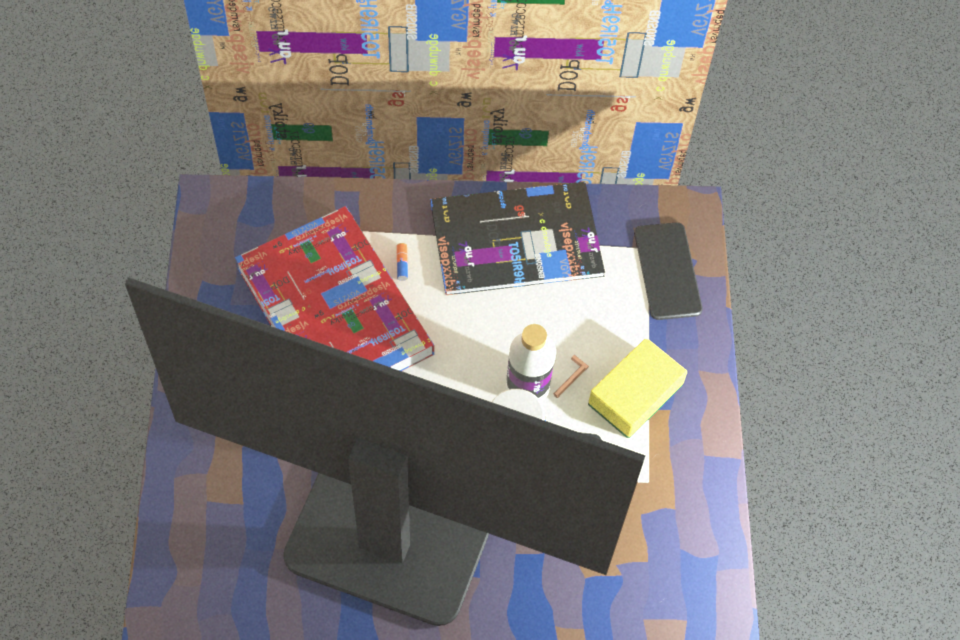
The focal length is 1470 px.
distance from camera to pixel (x=379, y=353)? Roughly 184cm.
I'm trying to tell which is farther from the camera, the book at pixel (x=335, y=292) or the monitor at pixel (x=388, y=458). The book.
camera to pixel (x=581, y=495) distance pls Roughly 143cm.
Is the hex key at pixel (x=572, y=377) out past 90cm from the camera? Yes.
